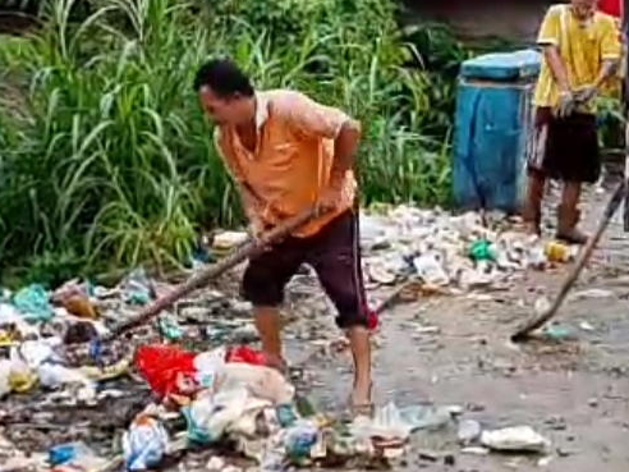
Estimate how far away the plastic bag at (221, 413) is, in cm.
552.7
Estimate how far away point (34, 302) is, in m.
7.484
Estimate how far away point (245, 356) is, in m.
6.332
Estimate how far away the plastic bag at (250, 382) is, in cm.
575.4
